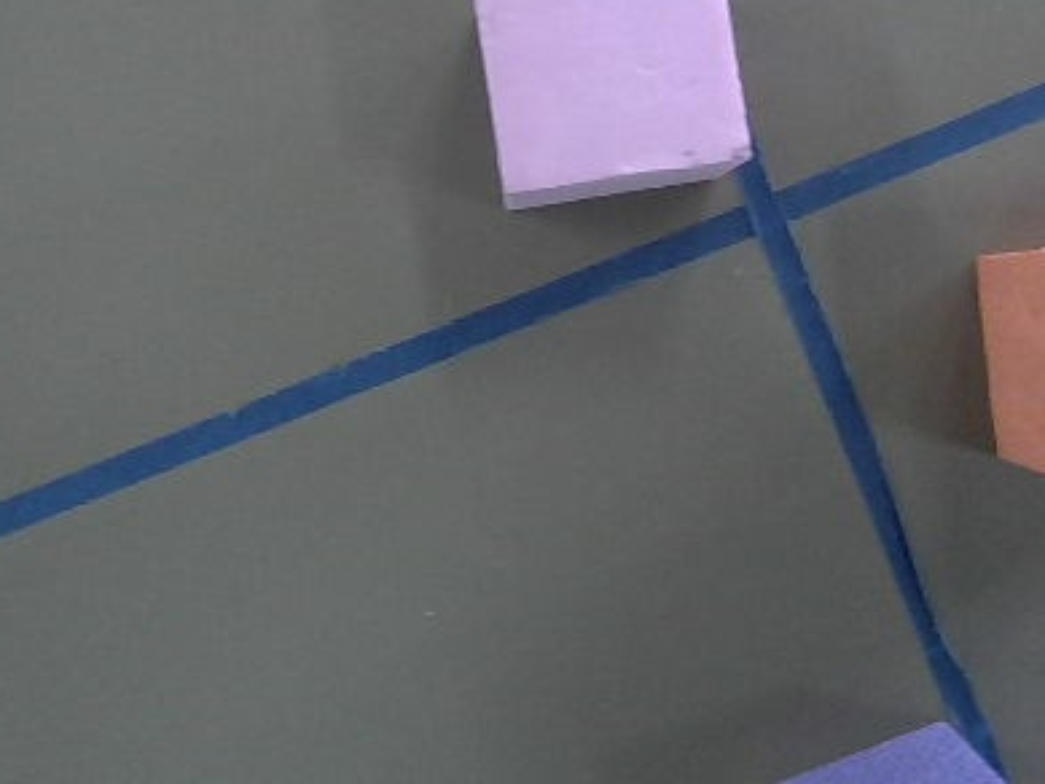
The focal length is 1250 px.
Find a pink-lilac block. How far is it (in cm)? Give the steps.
Position in the image: (611, 57)
Edges: (486, 86), (735, 47)
Size in pixels = √((735 − 486)² + (86 − 47)²) = 252 px
Actual size ≈ 6.3 cm
Distance from the camera = focal length × actual size ÷ size in pixels = 1250 × 6.3 ÷ 252 = 31.2 cm
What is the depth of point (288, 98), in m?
0.357
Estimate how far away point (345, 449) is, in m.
0.355
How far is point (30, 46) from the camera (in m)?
0.357
